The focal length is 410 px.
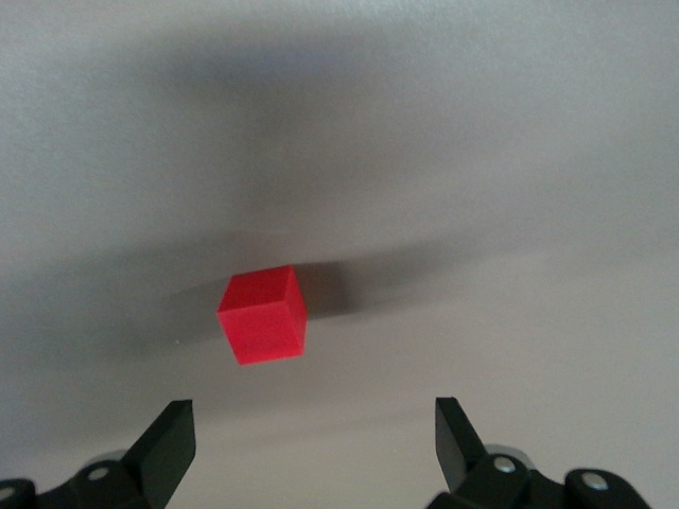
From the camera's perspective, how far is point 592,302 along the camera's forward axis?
235 millimetres

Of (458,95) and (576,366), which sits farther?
(576,366)

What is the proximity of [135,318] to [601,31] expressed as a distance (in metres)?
0.27

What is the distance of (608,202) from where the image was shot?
0.21 m

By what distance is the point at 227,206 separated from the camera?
0.20 metres

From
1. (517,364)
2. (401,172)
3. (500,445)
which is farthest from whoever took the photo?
(500,445)

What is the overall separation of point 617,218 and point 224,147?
7.90 inches

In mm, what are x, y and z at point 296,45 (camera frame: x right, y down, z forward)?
(-19, -88, 171)

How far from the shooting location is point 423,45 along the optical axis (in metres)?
0.17

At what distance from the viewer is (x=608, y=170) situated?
19.8 centimetres

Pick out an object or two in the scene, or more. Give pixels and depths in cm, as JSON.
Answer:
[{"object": "red cube", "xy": [263, 316], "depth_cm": 19.5}]

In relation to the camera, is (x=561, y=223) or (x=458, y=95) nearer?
(x=458, y=95)

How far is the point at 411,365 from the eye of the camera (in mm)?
255

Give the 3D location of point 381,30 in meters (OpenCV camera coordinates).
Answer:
(0.016, -0.094, 0.169)

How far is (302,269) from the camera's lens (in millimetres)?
223

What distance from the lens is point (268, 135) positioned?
0.19 meters

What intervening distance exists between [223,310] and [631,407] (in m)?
0.28

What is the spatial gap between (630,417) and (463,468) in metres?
0.24
